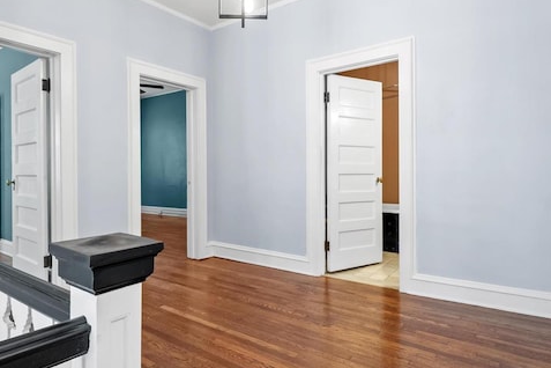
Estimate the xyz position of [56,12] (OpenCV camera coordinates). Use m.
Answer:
(-1.81, -1.41, 3.02)

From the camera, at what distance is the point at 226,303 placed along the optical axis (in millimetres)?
2878

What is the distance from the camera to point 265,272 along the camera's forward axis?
12.5 ft

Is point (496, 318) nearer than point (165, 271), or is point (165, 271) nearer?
point (496, 318)

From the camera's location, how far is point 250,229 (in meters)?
4.21

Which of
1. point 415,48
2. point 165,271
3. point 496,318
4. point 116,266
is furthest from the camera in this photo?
point 165,271

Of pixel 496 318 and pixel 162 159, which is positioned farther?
pixel 162 159

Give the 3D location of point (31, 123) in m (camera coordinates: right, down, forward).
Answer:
(-2.24, -0.56, 3.37)

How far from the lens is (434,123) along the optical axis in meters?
3.08

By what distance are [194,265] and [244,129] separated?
159 centimetres

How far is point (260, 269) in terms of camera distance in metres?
3.96

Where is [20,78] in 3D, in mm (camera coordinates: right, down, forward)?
(-2462, -1018, 3530)

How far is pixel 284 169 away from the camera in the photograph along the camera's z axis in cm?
394

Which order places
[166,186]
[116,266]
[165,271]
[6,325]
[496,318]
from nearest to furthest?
[116,266] < [6,325] < [496,318] < [165,271] < [166,186]

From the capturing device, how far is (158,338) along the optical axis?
7.39 feet

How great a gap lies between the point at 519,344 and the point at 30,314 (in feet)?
8.14

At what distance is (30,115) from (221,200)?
211 cm

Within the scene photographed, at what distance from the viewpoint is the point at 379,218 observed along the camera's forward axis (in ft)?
13.8

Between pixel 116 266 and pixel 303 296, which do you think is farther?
pixel 303 296

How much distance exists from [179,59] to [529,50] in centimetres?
317

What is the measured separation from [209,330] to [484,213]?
2148mm

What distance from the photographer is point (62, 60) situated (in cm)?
308

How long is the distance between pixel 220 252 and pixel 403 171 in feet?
7.59
